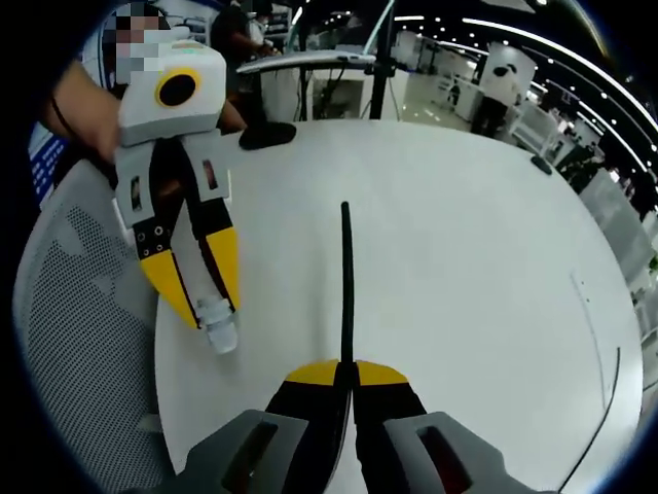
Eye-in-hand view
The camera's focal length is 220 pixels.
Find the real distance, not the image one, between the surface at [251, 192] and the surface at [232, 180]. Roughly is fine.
0.05 m

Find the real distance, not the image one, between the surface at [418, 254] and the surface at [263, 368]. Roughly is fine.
0.17 m

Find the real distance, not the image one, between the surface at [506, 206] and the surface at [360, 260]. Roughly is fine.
0.28 m

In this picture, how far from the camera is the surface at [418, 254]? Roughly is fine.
0.21 m

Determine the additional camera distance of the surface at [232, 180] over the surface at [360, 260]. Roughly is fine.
0.06 m

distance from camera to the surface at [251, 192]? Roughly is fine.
0.25 m

